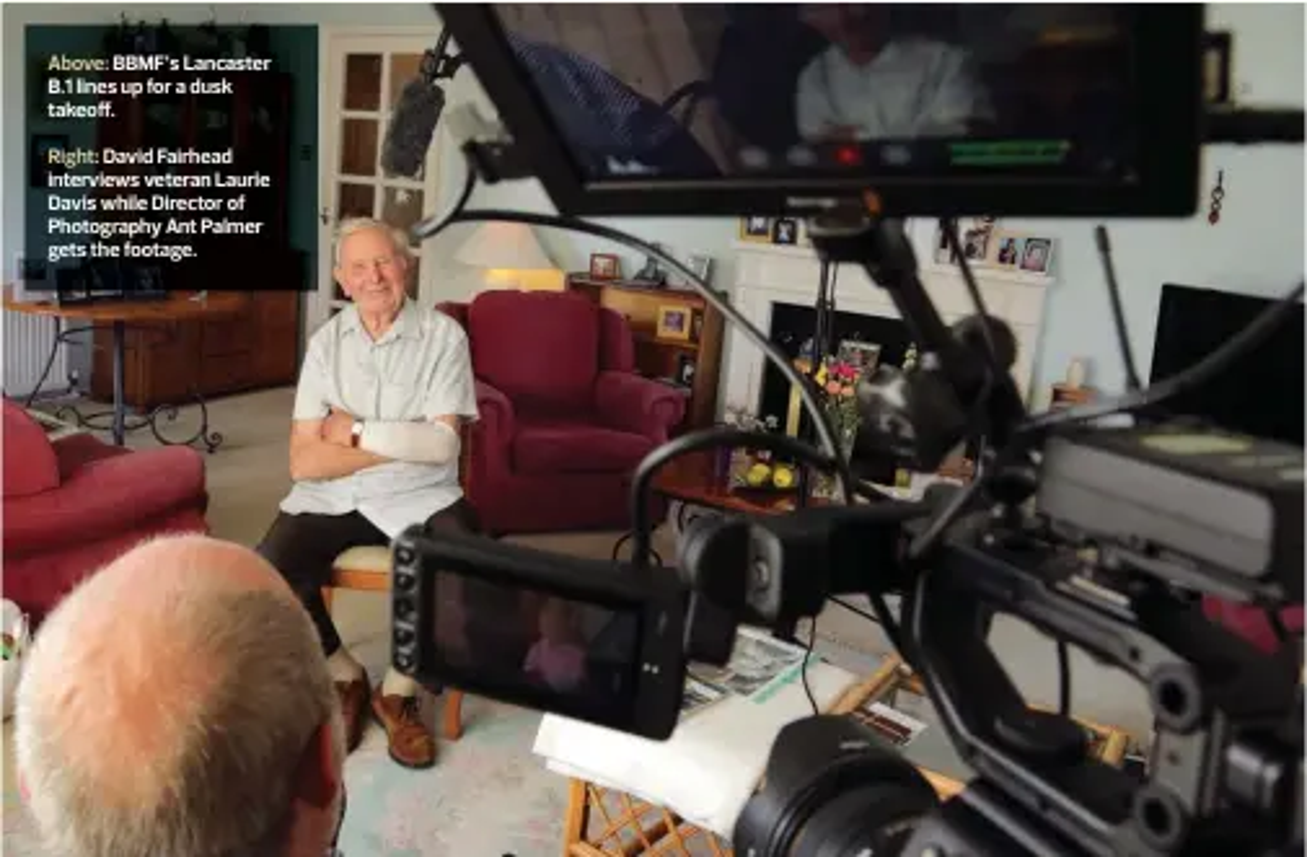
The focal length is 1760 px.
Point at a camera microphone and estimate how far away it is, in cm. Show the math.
Location: (417, 112)
Edge pixels: (394, 174), (449, 32)
Size in pixels = √((449 − 394)² + (174 − 32)²) = 152 px
True size ≈ 25.9 cm
Depth = focal length × true size / size in pixels = 1760 × 25.9 / 152 = 299.9 cm
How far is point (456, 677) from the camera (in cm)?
229.3
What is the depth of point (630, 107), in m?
2.179
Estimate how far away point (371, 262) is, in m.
4.399
